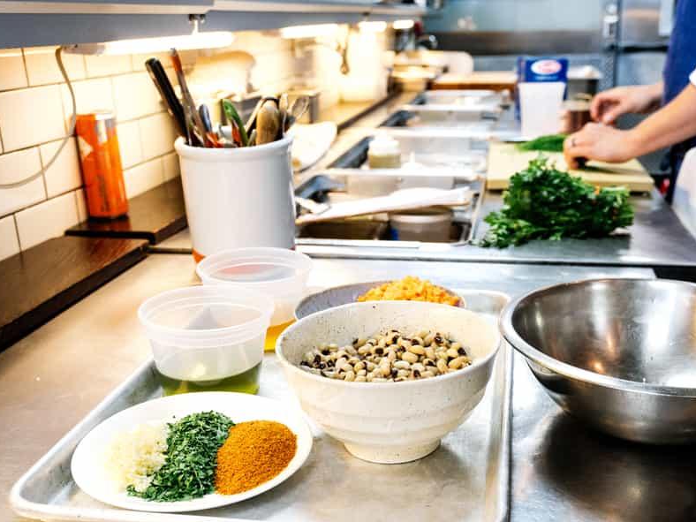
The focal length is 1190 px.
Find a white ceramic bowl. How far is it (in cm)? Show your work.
Location: (390, 404)
Opposite edges: (288, 381), (489, 375)
Apparent size = sqrt((489 - 288)**2 + (381 - 375)**2) = 201 px
Real size ~ 14.9 cm
Depth = focal length * real size / apparent size = 1190 * 14.9 / 201 = 88.2 cm
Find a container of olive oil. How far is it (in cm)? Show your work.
Location: (207, 338)
Opposite edges: (147, 333), (263, 342)
Apparent size = sqrt((263 - 147)**2 + (342 - 333)**2) = 116 px
Real size ~ 9.8 cm
Depth = focal length * real size / apparent size = 1190 * 9.8 / 116 = 100.5 cm
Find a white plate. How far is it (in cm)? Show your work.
Location: (171, 412)
Opposite edges: (71, 467), (306, 421)
Apparent size = sqrt((306 - 71)**2 + (467 - 421)**2) = 239 px
Real size ~ 18.6 cm
Depth = focal length * real size / apparent size = 1190 * 18.6 / 239 = 92.6 cm
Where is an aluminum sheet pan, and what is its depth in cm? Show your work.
Location: (324, 484)
Opposite edges: (10, 495), (508, 473)
Apparent size = sqrt((508 - 10)**2 + (495 - 473)**2) = 498 px
Real size ~ 36.3 cm
Depth = focal length * real size / apparent size = 1190 * 36.3 / 498 = 86.7 cm
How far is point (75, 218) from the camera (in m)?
1.46
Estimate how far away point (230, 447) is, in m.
0.89
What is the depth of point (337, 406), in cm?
86.1
